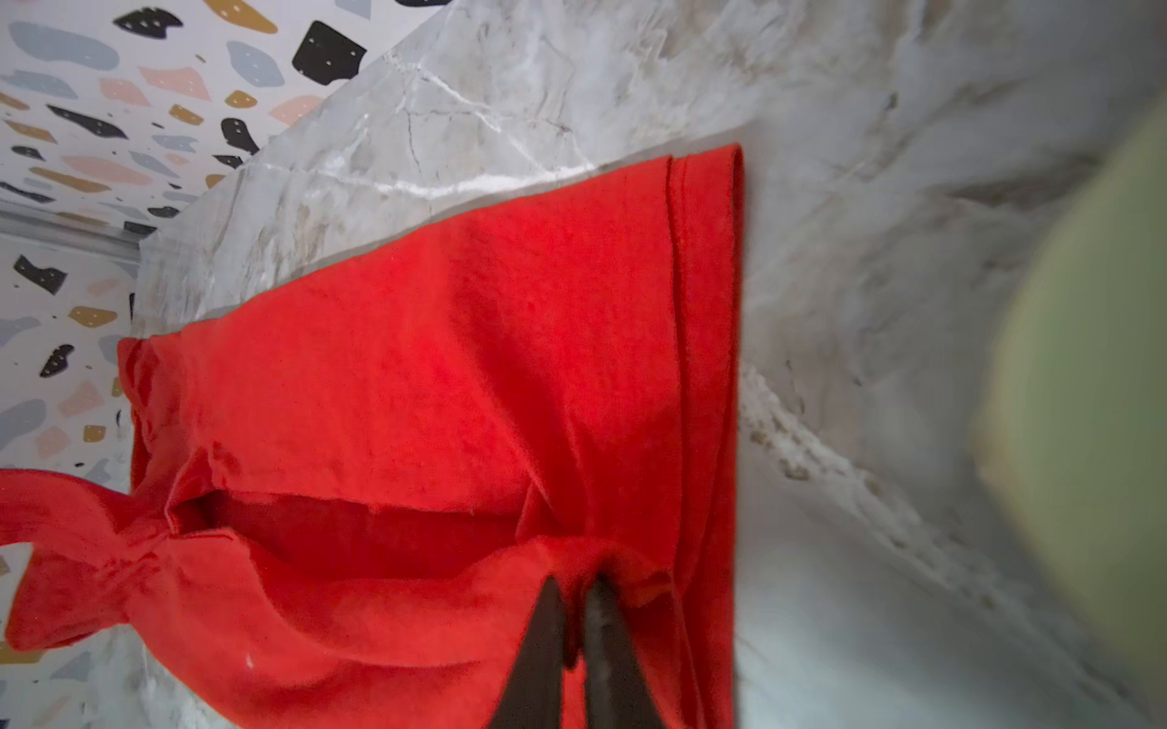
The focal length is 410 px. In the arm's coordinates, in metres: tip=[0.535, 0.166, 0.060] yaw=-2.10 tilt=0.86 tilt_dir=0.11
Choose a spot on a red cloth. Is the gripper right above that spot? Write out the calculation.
Red cloth: pixel (451, 423)
Going straight down, the gripper lands at: (570, 593)
Gap right in the image: about -0.076 m
Gap up in the image: about 0.039 m
Image right, in the arm's axes = (cos(yaw), sin(yaw)) = (cos(-2.10), sin(-2.10)) = (-0.505, -0.863)
Image up, in the arm's axes = (-sin(yaw), cos(yaw)) = (0.863, -0.505)
Move = gap right * image right + gap up * image up = -0.076 * (-0.505, -0.863) + 0.039 * (0.863, -0.505) = (0.072, 0.046) m
New position = tip + move = (0.535, 0.166) + (0.072, 0.046) = (0.607, 0.212) m
Length of the move = sqrt(0.072^2 + 0.046^2) = 0.085 m
Lined up (within 0.02 m)? 0.085 >= 0.02, so no
